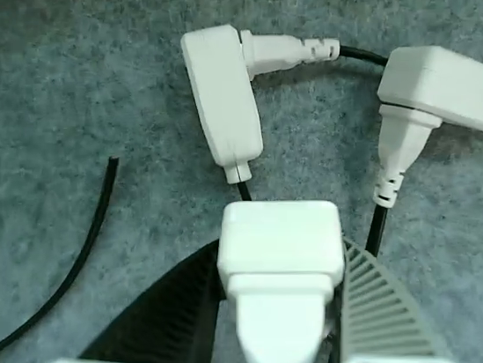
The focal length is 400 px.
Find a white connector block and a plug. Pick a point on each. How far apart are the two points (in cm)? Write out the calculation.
White connector block: pixel (225, 103), depth: about 13.3 cm
Plug: pixel (273, 263), depth: about 10.4 cm
Gap in the image plane: about 5.1 cm
Depth gap = 13.3 - 10.4 = 2.9 cm
Distance = sqrt(gap in the image plane^2 + depth gap^2) = sqrt(5.1^2 + 2.9^2) = 5.9 cm
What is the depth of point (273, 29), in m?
0.167
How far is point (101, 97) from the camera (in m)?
0.169
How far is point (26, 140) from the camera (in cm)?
17.0
